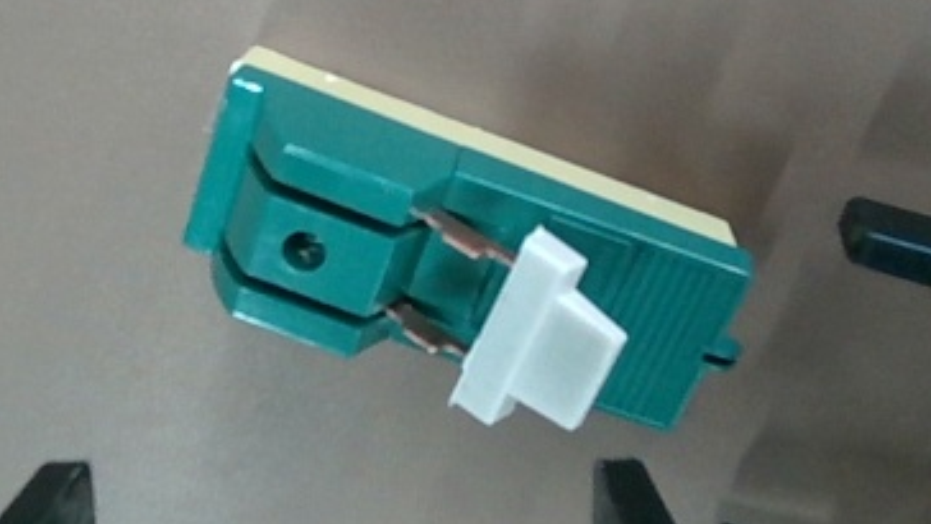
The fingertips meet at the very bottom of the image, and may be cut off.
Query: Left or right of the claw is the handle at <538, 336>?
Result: Going by the photo, right.
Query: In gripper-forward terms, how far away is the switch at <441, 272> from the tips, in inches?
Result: 1.9 inches more.
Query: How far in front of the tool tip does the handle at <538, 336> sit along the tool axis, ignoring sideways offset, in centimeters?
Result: 2.4 centimeters along the approach axis.
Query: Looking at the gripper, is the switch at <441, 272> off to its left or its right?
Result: Confirmed: right.
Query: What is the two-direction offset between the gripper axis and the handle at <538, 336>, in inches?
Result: Move the gripper 1.4 inches right and 0.8 inches up.
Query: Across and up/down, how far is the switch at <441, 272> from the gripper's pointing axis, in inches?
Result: To center the switch at <441, 272> on the tool axis, the gripper moves 0.7 inches right and 1.1 inches up.
